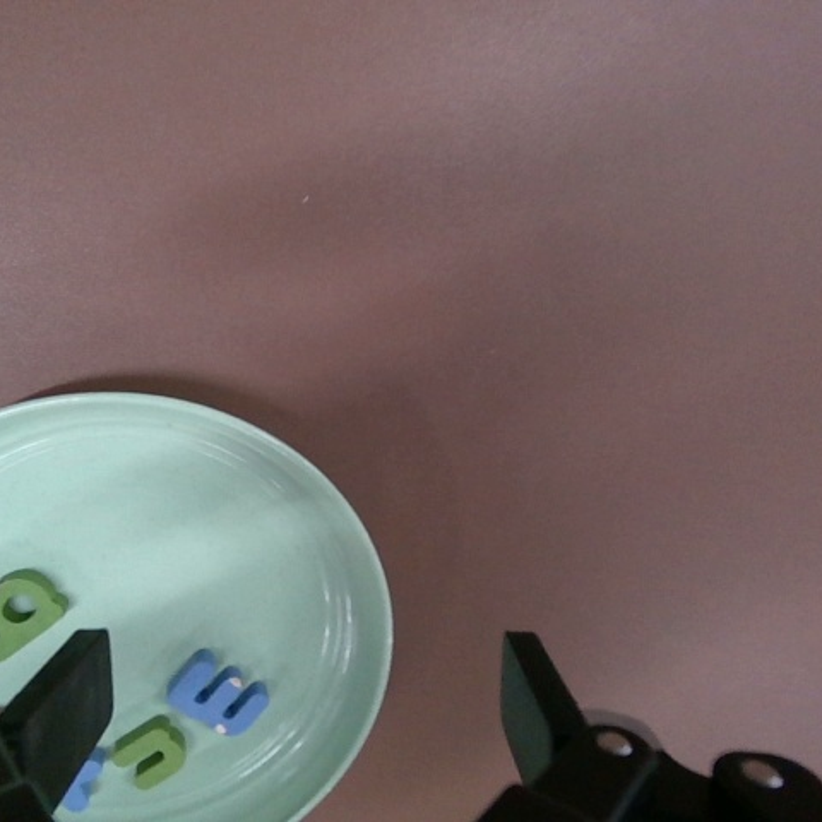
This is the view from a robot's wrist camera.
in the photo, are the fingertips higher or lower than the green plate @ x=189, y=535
lower

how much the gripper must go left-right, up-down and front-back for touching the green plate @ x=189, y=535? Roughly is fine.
5 centimeters left, then 1 centimeter up, then 9 centimeters forward

